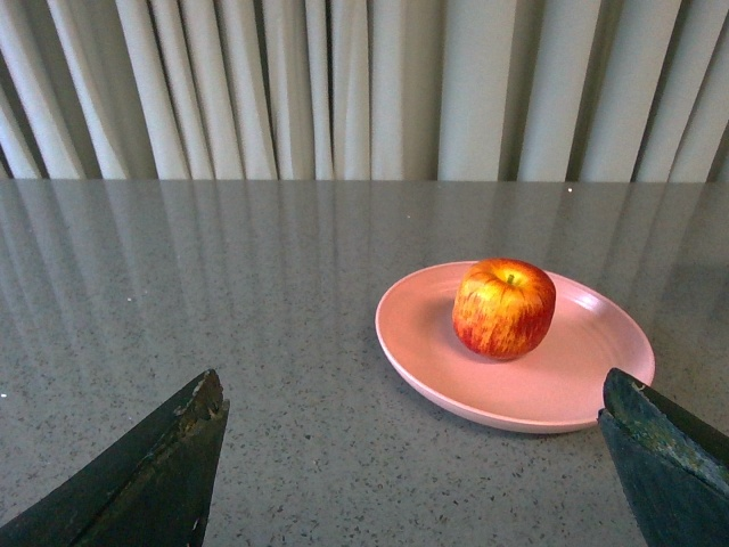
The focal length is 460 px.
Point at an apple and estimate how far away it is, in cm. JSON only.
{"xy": [505, 296], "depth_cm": 30.0}
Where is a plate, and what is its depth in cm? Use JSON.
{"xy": [548, 390], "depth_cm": 30.9}
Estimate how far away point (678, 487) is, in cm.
7.7
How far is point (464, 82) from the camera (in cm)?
64.7
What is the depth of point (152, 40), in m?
0.618
